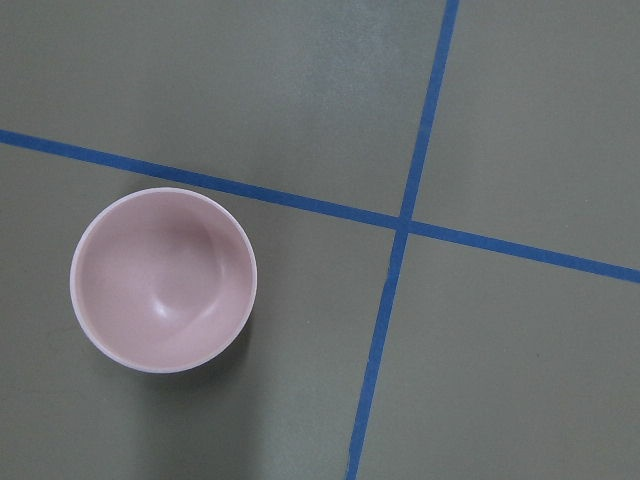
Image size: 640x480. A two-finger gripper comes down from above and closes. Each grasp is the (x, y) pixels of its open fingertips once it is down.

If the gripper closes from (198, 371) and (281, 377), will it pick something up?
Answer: No

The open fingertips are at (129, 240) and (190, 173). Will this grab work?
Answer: No

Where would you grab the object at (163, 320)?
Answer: [[176, 280], [197, 375]]

